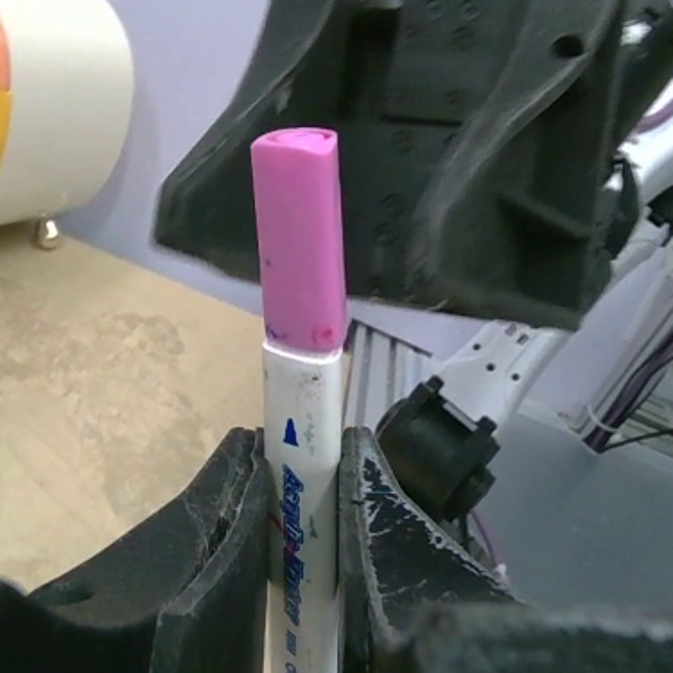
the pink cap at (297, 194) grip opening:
12 millimeters
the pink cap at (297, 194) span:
31 millimeters
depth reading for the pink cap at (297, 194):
103 millimeters
